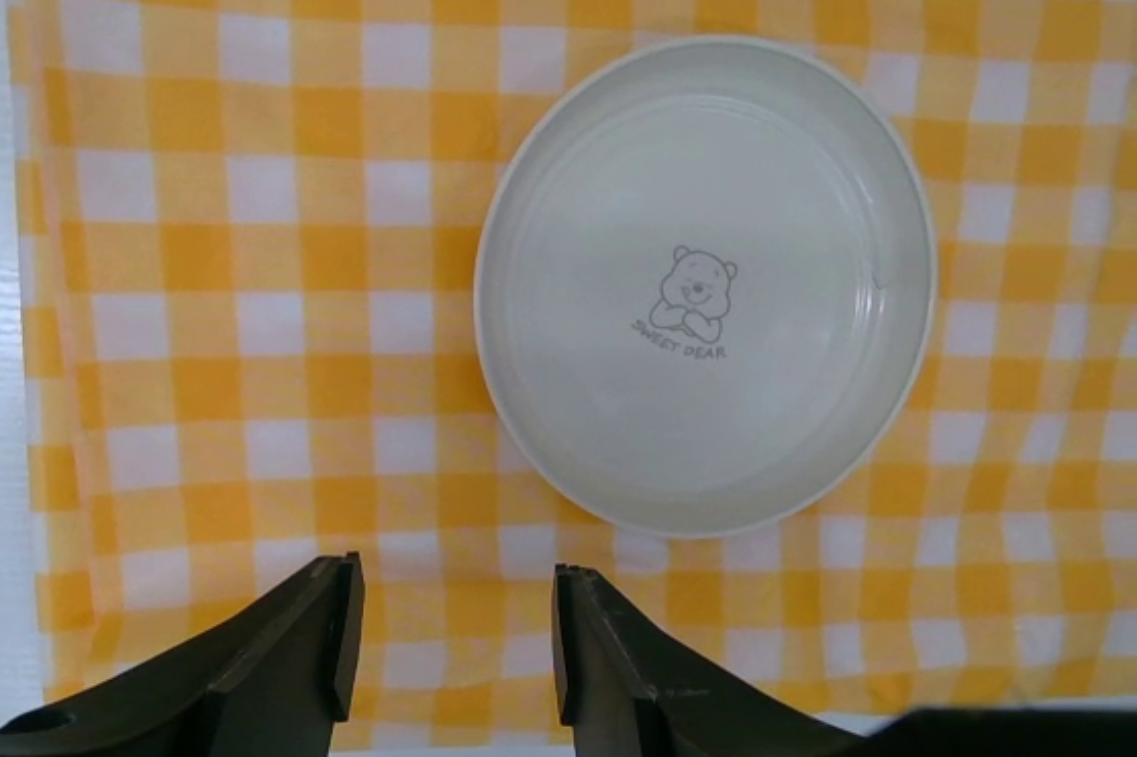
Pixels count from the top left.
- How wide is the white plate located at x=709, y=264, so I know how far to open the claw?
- Around 19.6 cm.
